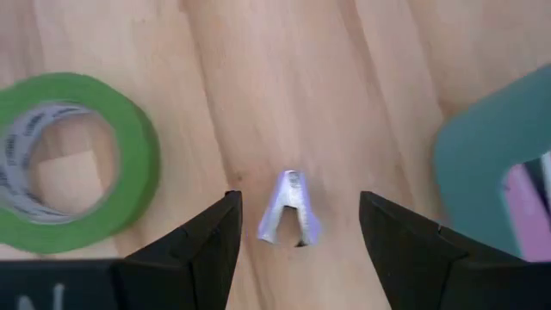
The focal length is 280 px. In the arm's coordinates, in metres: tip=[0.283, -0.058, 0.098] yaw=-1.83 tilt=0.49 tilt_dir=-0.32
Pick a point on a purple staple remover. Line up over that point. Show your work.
Purple staple remover: pixel (289, 196)
Spot straight below the gripper: (287, 202)
Error right in the picture ~ 0.002 m
Error up in the picture ~ 0.004 m
Picture right, in the arm's axes = (cos(yaw), sin(yaw)) = (cos(-1.83), sin(-1.83)) = (-0.256, -0.967)
Picture up, in the arm's axes = (-sin(yaw), cos(yaw)) = (0.967, -0.256)
Move = error right * picture right + error up * picture up = 0.002 * (-0.256, -0.967) + 0.004 * (0.967, -0.256) = (0.003, -0.003) m
New position = tip + move = (0.283, -0.058) + (0.003, -0.003) = (0.286, -0.061) m
Length of the move = sqrt(0.003**2 + (-0.003)**2) = 0.004 m
Already lined up (within 0.02 m)? 0.004 < 0.02, so yes
